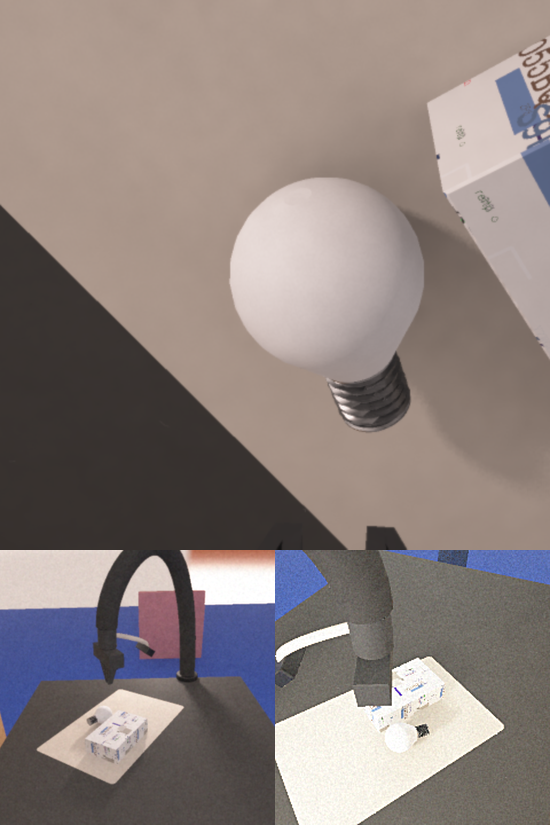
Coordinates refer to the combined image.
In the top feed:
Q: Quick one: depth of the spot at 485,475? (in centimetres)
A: The picture puts the spot at 485,475 at a depth of 34.0 centimetres.
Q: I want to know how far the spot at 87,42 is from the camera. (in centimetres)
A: From the lens, the spot at 87,42 is about 23.2 centimetres away.
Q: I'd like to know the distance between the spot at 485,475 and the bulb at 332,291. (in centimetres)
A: distance from the spot at 485,475 to the bulb at 332,291 is roughly 17.0 centimetres
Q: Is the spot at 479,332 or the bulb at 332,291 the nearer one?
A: Between the spot at 479,332 and the bulb at 332,291, the one closer to the camera is the bulb at 332,291.
